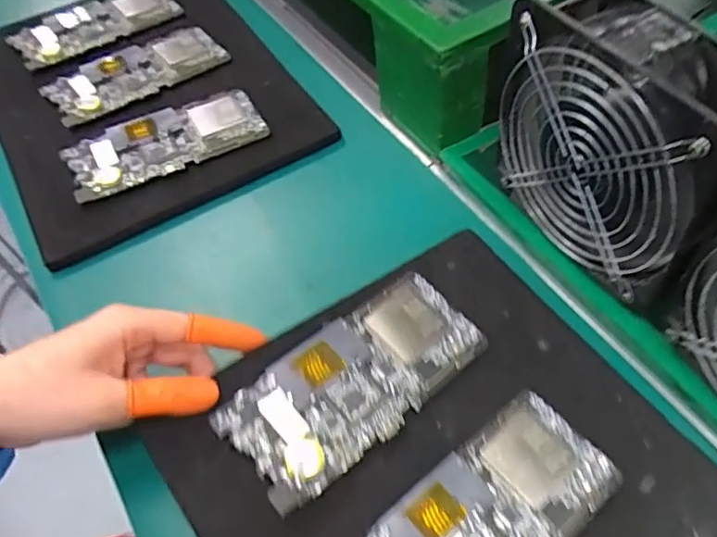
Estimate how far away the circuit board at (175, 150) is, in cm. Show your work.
Opposite edges: (73, 177), (258, 110)
True size ≈ 16.4 cm
Size in pixels = √((258 − 73)² + (177 − 110)²) = 197 px
Focal length ≈ 580 px
Depth = focal length × true size / size in pixels = 580 × 16.4 / 197 = 48.3 cm
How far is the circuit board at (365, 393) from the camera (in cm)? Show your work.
Opposite edges: (259, 476), (461, 313)
True size ≈ 15.4 cm
Size in pixels = √((461 − 259)² + (476 − 313)²) = 260 px
Depth = focal length × true size / size in pixels = 580 × 15.4 / 260 = 34.4 cm
